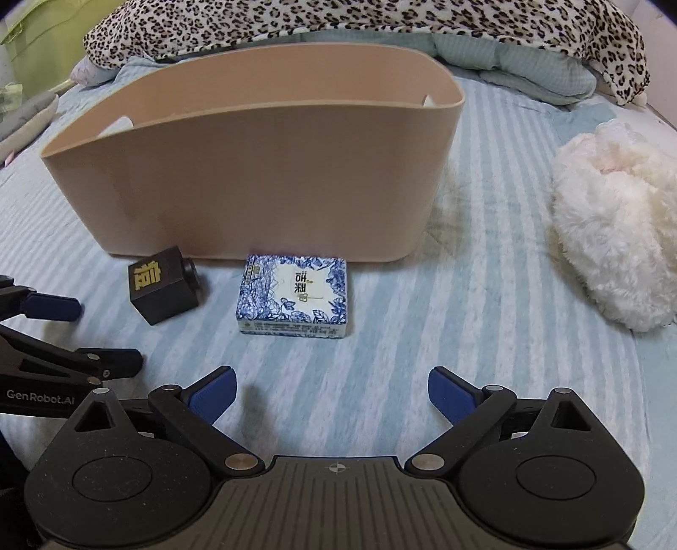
Depth of the spot at <519, 237> from the viewer?
232 mm.
Which is closest to the camera between the spot at <146, 151> and the spot at <345, 97>?
The spot at <146, 151>.
Camera distance of the spot at <306, 338>?
189 mm.
How far is the spot at <400, 152> from me, looking through this camera?
135 mm.
The spot at <274, 300> to the spot at <166, 210>, how far?
89 mm.
What's the distance from my viewpoint to the spot at <166, 210>?
170 mm.
What's the camera's distance to the spot at <274, 300>?
179 mm.
